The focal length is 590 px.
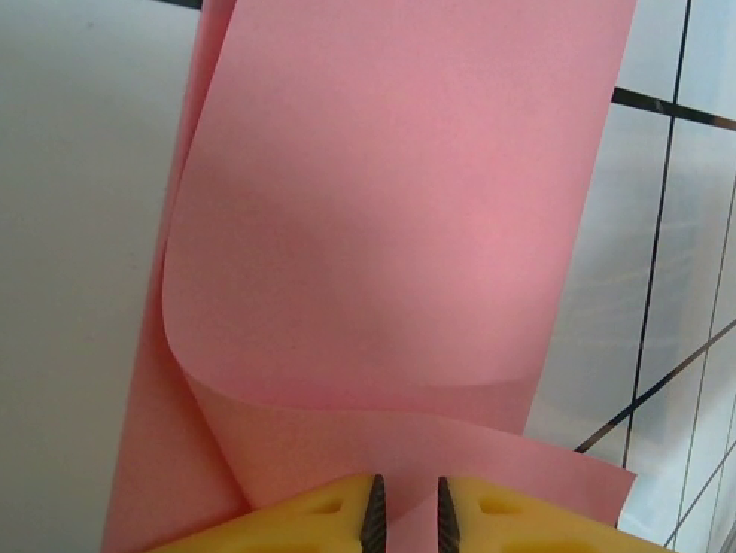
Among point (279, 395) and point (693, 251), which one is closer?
point (279, 395)

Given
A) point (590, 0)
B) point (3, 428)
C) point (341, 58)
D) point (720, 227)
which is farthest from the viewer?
point (720, 227)

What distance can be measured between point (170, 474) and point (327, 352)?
0.03 meters

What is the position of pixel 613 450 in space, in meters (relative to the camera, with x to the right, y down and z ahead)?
(0.083, 0.059, 0.193)

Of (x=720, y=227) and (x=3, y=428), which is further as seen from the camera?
(x=720, y=227)

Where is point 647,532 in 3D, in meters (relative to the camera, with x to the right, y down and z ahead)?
(0.122, 0.112, 0.247)

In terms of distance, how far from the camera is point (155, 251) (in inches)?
2.60

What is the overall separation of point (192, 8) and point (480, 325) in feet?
0.24

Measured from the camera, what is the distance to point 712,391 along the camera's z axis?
296 mm

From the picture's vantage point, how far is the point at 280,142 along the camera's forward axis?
0.07m

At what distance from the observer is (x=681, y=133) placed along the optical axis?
0.19 metres

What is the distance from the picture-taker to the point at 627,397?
0.636 feet

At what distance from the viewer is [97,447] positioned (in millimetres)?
65

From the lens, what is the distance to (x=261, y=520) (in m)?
0.07

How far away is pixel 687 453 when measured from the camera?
280 millimetres

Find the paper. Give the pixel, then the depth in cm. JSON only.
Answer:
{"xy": [405, 194], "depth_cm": 9.3}

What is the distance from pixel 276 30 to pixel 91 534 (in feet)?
0.20

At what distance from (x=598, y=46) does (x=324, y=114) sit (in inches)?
3.26
